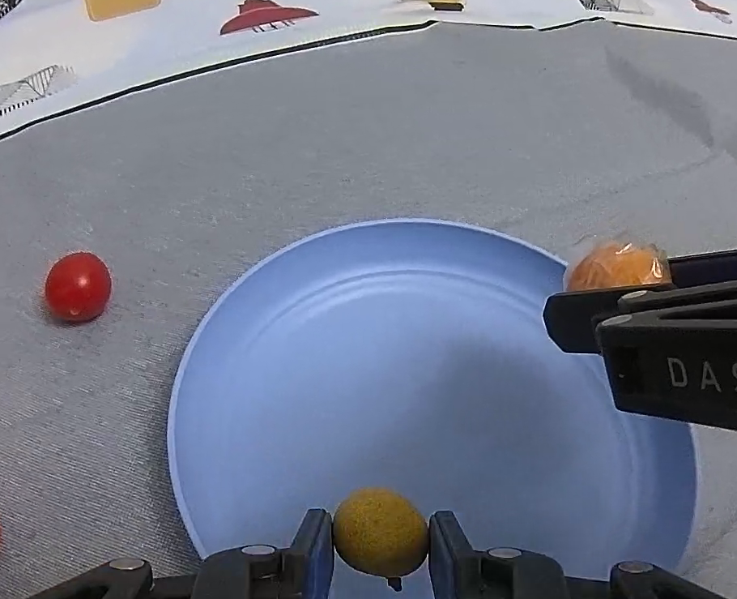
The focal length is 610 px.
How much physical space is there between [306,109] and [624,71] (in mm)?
277

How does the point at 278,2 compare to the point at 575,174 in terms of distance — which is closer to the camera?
the point at 575,174

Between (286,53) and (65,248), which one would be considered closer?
(65,248)

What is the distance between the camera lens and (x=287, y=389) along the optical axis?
0.752 ft

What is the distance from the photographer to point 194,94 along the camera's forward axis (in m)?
0.361

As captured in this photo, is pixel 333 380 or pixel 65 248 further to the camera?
pixel 65 248

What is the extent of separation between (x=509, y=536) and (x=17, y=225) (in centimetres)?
27.9

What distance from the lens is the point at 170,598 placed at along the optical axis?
0.284 feet

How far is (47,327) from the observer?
243 millimetres

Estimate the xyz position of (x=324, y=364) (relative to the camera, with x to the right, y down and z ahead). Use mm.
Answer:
(-18, 26, 239)

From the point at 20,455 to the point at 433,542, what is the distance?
6.71 inches

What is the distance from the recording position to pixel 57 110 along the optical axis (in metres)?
0.343

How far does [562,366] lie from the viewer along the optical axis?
25.1cm

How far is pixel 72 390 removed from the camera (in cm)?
22.5

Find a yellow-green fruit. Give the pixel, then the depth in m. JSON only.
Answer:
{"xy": [381, 541], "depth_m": 0.131}

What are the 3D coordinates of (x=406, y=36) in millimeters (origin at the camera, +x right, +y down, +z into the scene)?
(28, -204, 434)

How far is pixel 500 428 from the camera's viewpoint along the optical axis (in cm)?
23.1

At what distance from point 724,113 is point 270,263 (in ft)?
1.314
